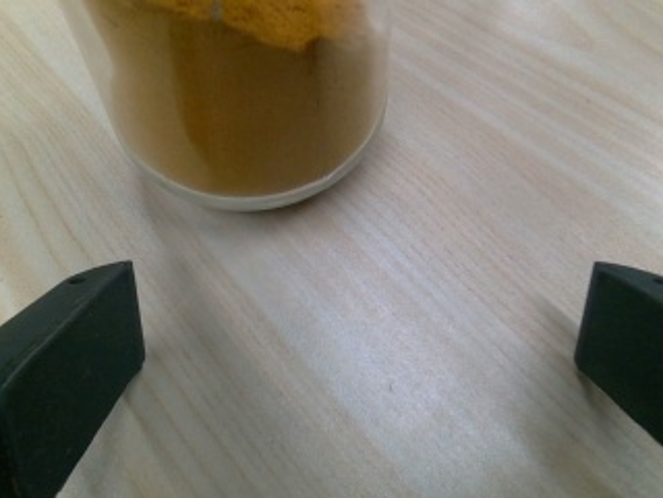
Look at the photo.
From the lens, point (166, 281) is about 14 cm away.
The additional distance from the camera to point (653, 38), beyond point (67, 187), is 5 cm.
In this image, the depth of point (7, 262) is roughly 14 cm.
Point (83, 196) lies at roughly 15 cm from the camera.
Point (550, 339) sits 14 cm from the camera.
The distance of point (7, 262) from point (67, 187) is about 3 cm.
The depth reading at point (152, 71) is 10 cm.
